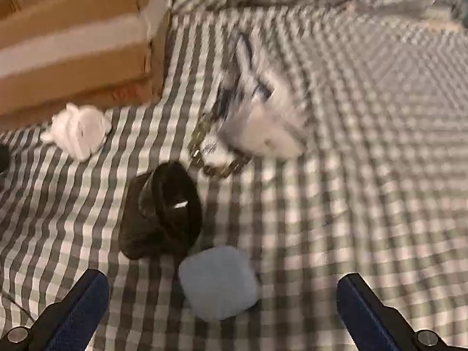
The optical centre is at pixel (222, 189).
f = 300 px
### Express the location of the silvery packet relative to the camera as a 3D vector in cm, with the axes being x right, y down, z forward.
[2.4, -5.3, 19.9]

